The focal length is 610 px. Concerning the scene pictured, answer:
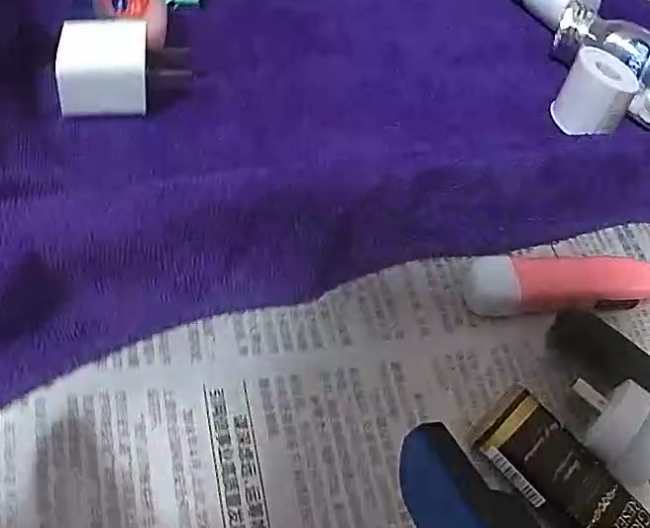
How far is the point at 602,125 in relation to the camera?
0.22 metres

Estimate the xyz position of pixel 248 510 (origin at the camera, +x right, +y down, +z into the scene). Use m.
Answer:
(-0.016, 0.056, 0.130)

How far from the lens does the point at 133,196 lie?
0.13 m

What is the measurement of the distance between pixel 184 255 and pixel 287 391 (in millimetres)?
43

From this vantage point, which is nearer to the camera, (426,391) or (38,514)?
(38,514)

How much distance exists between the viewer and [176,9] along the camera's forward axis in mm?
232

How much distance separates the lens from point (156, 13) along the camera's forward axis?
20.2cm

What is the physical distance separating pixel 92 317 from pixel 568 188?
146 millimetres

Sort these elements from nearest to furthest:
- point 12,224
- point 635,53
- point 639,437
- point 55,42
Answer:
point 12,224 < point 639,437 < point 55,42 < point 635,53

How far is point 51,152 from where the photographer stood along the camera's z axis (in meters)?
0.17

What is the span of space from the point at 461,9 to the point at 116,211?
0.22 metres

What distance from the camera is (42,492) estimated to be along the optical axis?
0.12 m

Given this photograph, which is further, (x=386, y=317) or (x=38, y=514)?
(x=386, y=317)

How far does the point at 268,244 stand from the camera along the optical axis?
0.15 metres

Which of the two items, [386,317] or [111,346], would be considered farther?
[386,317]

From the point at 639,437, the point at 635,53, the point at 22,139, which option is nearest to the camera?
the point at 639,437

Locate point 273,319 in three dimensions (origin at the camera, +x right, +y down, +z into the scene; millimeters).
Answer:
(-13, 15, 160)

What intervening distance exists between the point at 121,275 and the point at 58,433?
0.04 meters

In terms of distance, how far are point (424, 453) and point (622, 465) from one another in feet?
0.24

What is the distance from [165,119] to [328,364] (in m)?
0.10

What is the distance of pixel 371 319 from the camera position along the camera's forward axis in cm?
16.7

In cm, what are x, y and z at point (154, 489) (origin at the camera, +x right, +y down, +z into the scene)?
(-3.7, 5.2, 12.8)

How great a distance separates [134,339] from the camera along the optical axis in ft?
0.48
